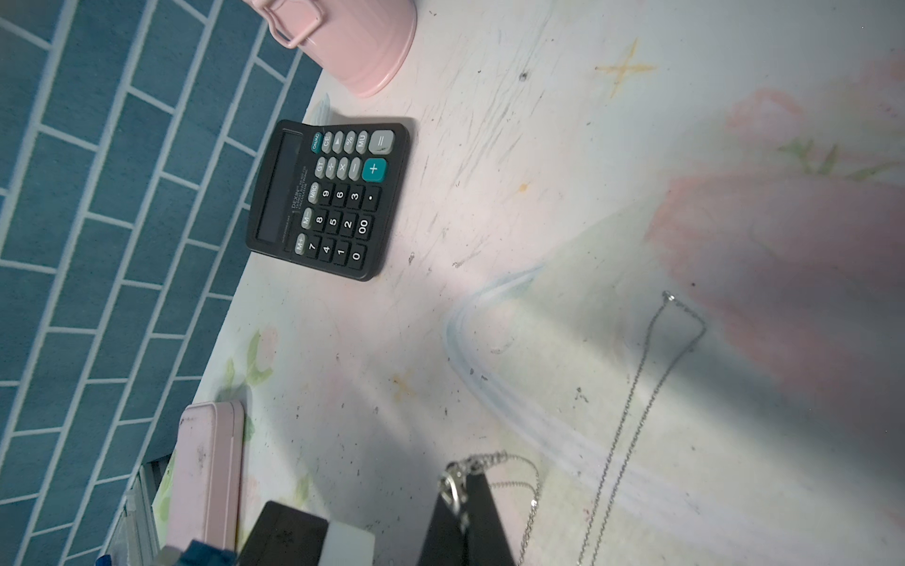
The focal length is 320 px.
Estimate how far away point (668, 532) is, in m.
0.13
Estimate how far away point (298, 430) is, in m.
0.28
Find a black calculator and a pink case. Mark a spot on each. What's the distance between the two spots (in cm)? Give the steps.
Black calculator: pixel (328, 183), depth ~ 26.8 cm
Pink case: pixel (212, 423), depth ~ 30.5 cm
Offset in the image plane ~ 23.9 cm
Depth offset = 30.5 - 26.8 = 3.7 cm
Total distance = sqrt(offset in the image plane**2 + depth offset**2) = sqrt(23.9**2 + 3.7**2) = 24.2 cm
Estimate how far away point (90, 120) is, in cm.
29.9
